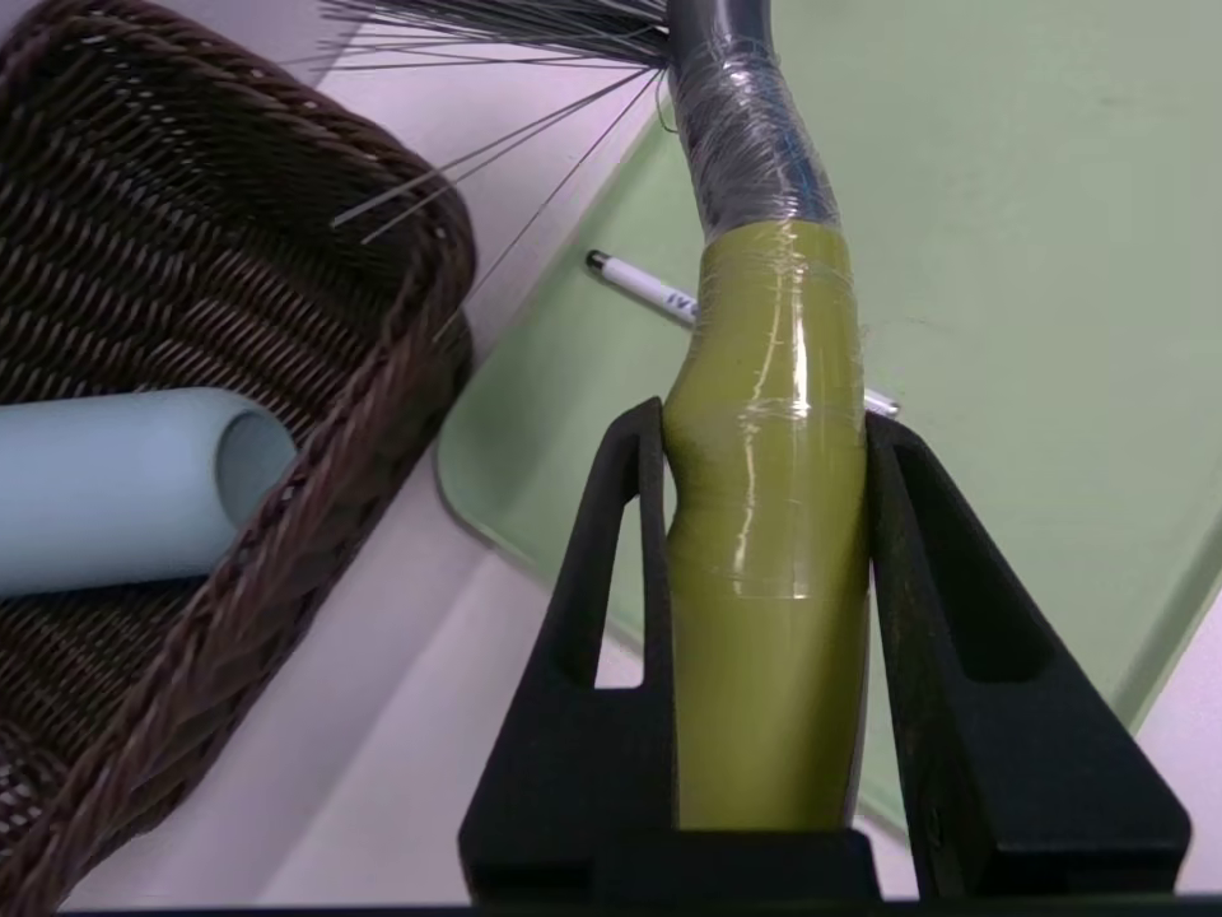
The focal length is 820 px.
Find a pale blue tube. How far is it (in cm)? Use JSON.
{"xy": [77, 511], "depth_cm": 26.9}
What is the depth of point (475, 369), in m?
0.336
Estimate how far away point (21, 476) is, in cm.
26.9
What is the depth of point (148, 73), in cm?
29.1
